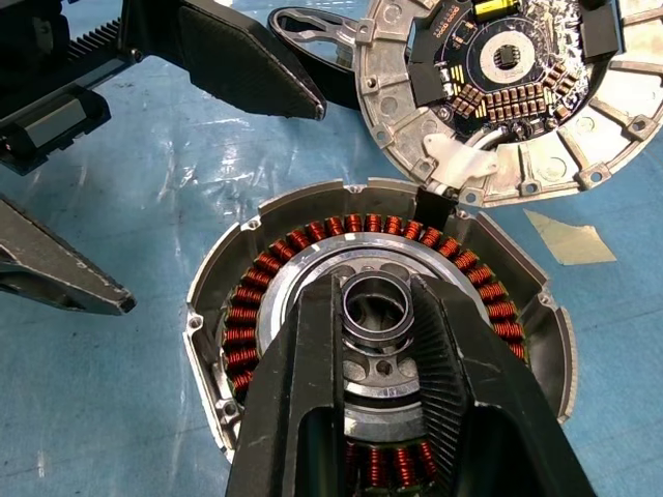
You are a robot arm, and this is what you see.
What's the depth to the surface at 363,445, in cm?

Close to 8.6 cm.

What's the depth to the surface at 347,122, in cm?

Close to 20.2 cm.

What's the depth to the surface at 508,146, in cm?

Close to 12.0 cm.

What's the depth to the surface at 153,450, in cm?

Close to 11.5 cm.

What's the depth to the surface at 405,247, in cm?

Close to 11.4 cm.

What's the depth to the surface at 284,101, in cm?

Close to 11.5 cm.

